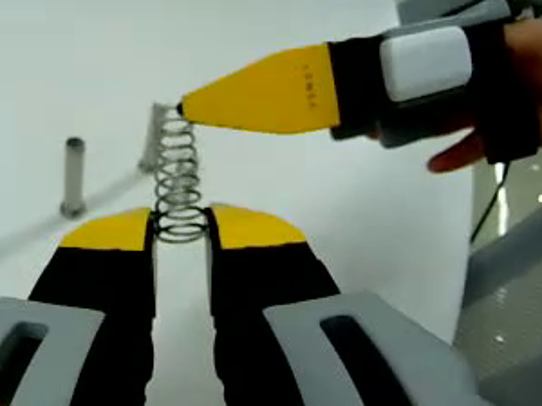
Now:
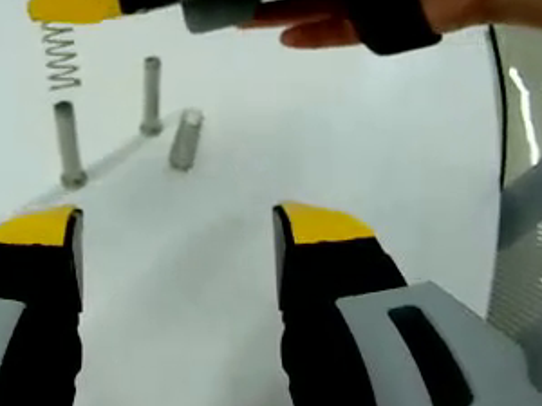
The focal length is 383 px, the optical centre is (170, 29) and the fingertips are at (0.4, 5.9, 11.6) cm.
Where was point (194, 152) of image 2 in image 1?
[189, 192]
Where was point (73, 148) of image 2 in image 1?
[77, 181]
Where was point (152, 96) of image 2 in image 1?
[155, 138]
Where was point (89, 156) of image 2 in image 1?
[88, 188]
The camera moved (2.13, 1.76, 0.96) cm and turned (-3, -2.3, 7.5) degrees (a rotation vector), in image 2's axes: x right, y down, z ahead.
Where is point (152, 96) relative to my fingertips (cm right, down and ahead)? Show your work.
Same point in image 1: (155, 138)
Lens distortion: small
With the camera's turn undone = (155, 138) rotated by (3, 2.3, -7.5) degrees = (183, 117)
Disparity in x = 183 - 152 = 31 px
Pixels from centre = 183 - 170 = 13 px
Depth = (focal length · move right - pixels from centre · move ahead) / disparity = (383 · 2.13 - 13 · 0.96) / 31 = (815.79 - 12.48) / 31 = 803.31 / 31 = 25.9 cm
Right of the camera = (x - centre x) · depth / focal length = (152 - 170) · 25.9 / 383 = -1.2 cm
Down from the camera = (y - centre y) · depth / focal length = (96 - 29) · 25.9 / 383 = 4.5 cm
From the fingertips = (right, down, depth) - fingertips = (-1.2, 4.5, 25.9) - (0.4, 5.9, 11.6) = (-1.6, -1.4, 14.3) cm
Is that point where the fingertips would close? no
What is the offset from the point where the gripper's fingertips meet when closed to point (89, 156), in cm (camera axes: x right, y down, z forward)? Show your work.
Same point in image 1: (88, 188)
Lens distortion: large, but it has little effect on this depth
With the camera's turn undone = (88, 188) rotated by (3, 2.3, -7.5) degrees = (125, 172)
Disparity in x = 125 - 89 = 36 px
Pixels from centre = 125 - 170 = -45 px
Depth = (focal length · move right - pixels from centre · move ahead) / disparity = (383 · 2.13 - (-45) · 0.96) / 36 = (815.79 - (-43.2)) / 36 = 858.99 / 36 = 23.9 cm
Right of the camera ≈ -5.3 cm
Down from the camera ≈ 8.4 cm
From the fingertips = (right, down, depth) - fingertips = (-5.3, 8.4, 23.9) - (0.4, 5.9, 11.6) = (-5.7, 2.5, 12.3) cm
Is that point where the fingertips would close? no
